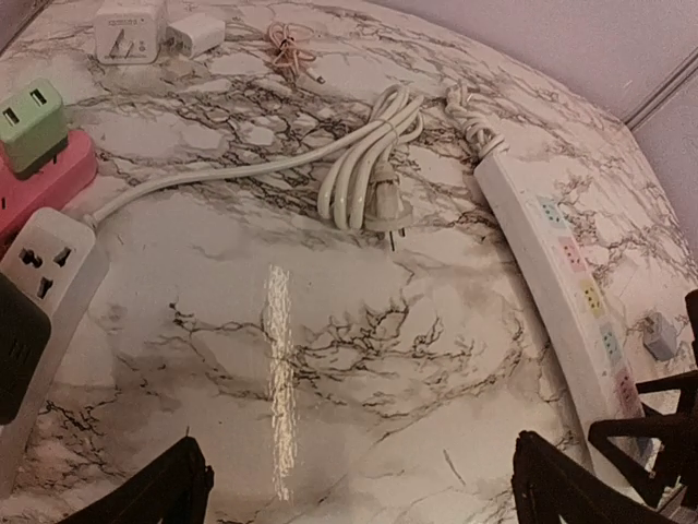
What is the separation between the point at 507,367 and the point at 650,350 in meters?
0.25

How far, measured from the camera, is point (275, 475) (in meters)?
0.17

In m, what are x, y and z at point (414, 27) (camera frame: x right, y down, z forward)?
(0.086, -0.352, 0.455)

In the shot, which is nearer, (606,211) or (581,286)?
(581,286)

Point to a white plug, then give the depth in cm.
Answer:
(388, 214), 22.5 cm

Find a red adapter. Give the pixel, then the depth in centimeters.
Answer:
[43,181], 15.7 centimeters

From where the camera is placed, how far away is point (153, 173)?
0.22 meters

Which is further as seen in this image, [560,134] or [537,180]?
[560,134]

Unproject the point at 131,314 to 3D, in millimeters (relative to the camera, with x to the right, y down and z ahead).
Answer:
(-125, 25, 178)

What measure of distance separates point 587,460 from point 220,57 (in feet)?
1.58

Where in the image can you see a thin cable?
[290,50]

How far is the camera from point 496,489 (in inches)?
8.00

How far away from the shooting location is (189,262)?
0.20 meters

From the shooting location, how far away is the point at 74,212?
0.19 meters

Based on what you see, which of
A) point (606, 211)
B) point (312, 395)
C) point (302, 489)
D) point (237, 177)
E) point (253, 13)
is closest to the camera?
point (302, 489)

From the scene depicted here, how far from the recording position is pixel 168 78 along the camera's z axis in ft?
0.85

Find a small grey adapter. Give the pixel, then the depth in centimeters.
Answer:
[659, 335], 31.2 centimeters

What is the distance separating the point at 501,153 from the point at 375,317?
0.19 m

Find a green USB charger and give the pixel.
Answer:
(31, 120)

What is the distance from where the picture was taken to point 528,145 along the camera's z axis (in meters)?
0.40

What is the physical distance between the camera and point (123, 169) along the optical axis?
21.2 cm

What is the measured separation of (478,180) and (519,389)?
0.583ft
